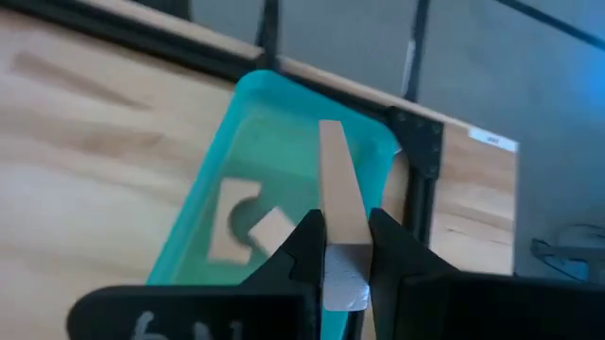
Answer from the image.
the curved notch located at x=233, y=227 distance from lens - 25.7 centimeters
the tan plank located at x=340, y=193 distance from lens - 10.9 centimeters
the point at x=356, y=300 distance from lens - 9.3 centimeters
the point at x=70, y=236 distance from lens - 22.8 centimeters
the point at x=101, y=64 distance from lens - 25.9 centimeters
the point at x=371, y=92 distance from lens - 31.7 centimeters
